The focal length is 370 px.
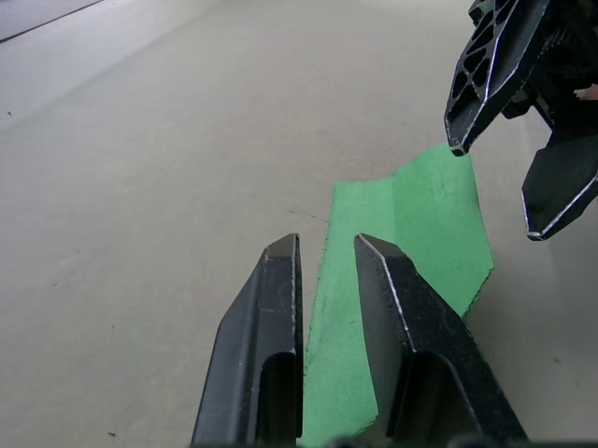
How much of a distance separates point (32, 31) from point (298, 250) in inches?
10.34

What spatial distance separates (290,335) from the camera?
62 mm

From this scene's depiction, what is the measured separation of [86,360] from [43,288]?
34 mm

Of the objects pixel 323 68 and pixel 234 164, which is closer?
pixel 234 164

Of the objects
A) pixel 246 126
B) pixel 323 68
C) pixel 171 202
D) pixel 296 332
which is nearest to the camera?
pixel 296 332

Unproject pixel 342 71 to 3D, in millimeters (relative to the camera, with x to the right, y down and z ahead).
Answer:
(33, -115, 277)

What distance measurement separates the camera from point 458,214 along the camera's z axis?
0.154m

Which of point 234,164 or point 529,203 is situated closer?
point 529,203

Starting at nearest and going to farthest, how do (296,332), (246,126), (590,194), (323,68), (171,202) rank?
1. (296,332)
2. (590,194)
3. (171,202)
4. (246,126)
5. (323,68)

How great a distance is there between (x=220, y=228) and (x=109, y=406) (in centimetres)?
8.3

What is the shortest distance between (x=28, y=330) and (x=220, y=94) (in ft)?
0.545

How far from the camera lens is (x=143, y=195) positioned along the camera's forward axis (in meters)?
0.174

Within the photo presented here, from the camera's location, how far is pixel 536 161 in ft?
0.485

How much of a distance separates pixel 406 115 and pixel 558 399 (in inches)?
7.26

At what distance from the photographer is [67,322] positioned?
12.9 centimetres

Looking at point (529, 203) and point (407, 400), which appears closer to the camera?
point (407, 400)

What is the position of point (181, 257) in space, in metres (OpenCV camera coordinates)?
(-0.050, 0.015, 0.157)

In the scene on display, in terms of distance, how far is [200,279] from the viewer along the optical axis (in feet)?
0.501

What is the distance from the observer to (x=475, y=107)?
0.411 ft

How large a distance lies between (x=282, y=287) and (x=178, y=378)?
7.9cm

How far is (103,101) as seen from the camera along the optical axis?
0.680 ft

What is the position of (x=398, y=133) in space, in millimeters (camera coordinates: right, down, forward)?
(65, -58, 241)

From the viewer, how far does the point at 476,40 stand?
5.26 inches
